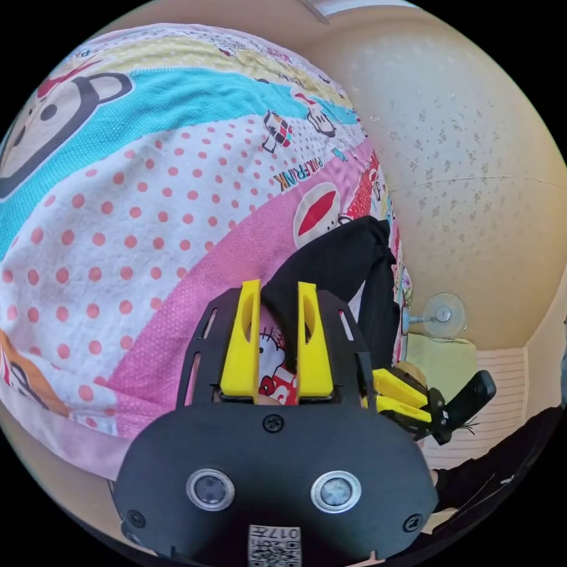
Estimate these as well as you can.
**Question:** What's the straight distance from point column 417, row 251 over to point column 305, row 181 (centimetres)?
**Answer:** 171.7 centimetres

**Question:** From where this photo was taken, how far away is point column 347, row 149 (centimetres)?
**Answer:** 53.5 centimetres

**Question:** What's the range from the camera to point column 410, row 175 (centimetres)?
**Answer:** 101.7 centimetres

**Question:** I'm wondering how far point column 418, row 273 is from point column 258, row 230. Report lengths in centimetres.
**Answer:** 201.7 centimetres

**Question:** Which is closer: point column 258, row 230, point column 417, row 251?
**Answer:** point column 258, row 230

